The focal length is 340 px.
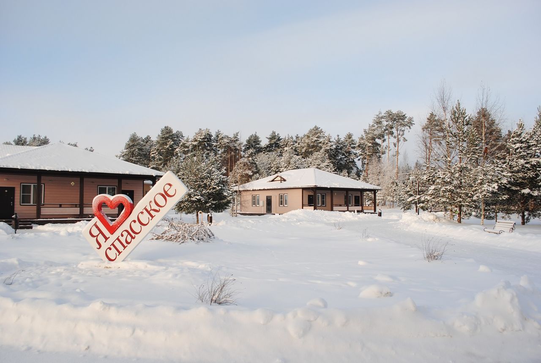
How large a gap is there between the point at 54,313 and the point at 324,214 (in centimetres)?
2711

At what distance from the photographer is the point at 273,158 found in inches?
2388

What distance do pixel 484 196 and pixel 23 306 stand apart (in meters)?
24.6

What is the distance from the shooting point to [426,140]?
31750 mm

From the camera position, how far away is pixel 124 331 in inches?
160

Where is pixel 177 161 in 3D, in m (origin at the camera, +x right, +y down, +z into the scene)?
(-12.01, -2.60, 43.47)

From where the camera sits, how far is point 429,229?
20250 millimetres

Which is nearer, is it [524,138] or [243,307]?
[243,307]

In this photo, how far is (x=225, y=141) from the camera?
62469mm

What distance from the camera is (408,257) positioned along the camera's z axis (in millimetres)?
9273

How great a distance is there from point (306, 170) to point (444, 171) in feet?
60.7

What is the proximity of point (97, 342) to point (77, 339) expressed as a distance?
11.4 inches

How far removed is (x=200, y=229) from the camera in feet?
35.0

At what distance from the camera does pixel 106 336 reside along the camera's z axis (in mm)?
4039

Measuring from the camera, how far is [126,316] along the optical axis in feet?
14.0

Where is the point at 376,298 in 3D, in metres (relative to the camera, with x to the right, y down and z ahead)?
(1.62, 1.79, 5.15)

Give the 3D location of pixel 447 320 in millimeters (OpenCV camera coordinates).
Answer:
(2343, 1841, 4438)

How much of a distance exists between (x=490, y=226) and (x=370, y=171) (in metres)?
39.0

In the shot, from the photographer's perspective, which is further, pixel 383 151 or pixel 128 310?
pixel 383 151

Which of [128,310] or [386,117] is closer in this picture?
[128,310]

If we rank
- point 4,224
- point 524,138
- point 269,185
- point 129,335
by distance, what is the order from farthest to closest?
1. point 269,185
2. point 524,138
3. point 4,224
4. point 129,335

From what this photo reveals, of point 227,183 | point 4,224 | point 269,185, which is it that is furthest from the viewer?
point 269,185

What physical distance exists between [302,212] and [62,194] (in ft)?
61.1
